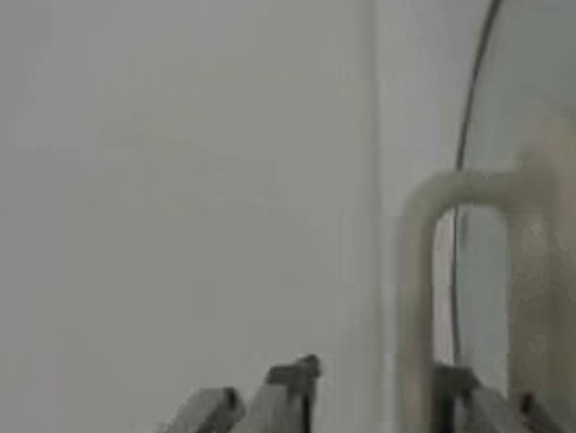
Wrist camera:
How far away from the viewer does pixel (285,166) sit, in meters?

around 0.501 meters

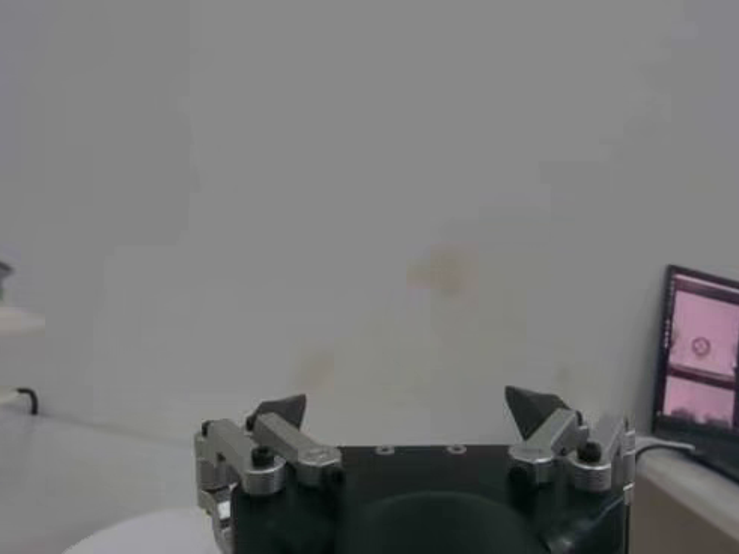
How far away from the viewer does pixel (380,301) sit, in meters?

around 0.720 meters

